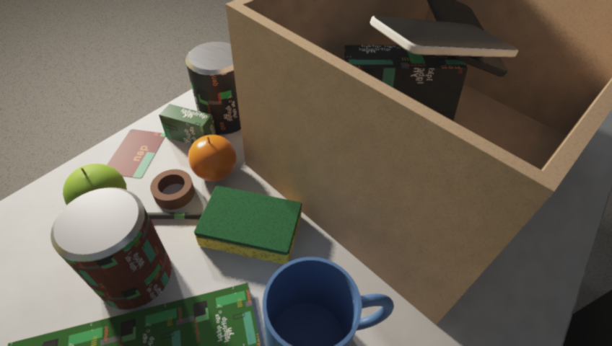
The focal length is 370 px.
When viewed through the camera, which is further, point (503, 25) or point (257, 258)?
point (503, 25)

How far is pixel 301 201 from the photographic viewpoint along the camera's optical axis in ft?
1.461

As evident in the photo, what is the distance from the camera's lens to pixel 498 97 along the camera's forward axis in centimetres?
61.3

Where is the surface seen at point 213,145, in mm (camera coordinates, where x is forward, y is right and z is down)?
(453, -112, -34)

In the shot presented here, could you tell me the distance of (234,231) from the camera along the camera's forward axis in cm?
40.5

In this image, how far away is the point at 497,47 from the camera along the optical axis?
39.6 centimetres

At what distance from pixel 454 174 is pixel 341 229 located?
180 millimetres

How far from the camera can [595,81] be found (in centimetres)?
50.3

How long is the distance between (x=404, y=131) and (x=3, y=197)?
54.59 inches

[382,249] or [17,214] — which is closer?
[382,249]

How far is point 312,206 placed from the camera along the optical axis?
431mm

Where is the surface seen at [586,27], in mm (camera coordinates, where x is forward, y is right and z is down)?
(479, 360, -188)

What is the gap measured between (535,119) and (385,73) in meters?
0.325

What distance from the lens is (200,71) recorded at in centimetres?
46.1

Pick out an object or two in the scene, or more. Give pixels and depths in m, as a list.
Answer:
- sponge [250,224]: 0.412 m
- pen [175,215]: 0.440 m
- mug [317,305]: 0.381 m

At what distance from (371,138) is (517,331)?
0.853 feet

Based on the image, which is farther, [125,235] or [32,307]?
[32,307]

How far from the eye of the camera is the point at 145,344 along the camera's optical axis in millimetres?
345
